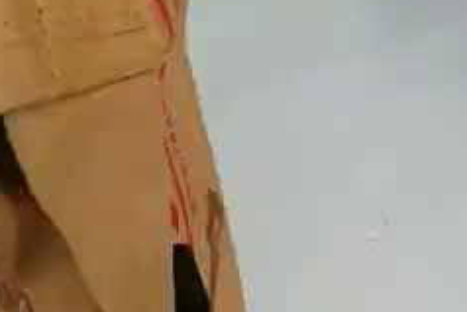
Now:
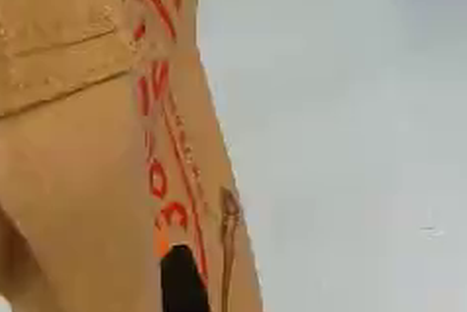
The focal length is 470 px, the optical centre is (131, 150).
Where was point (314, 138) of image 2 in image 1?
[269, 132]
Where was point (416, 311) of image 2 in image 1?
out of view
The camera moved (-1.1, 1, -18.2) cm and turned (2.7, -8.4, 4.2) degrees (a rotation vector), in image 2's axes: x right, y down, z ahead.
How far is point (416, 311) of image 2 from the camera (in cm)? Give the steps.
In image 1: out of view, so can't triangulate
Depth ≈ 101.8 cm
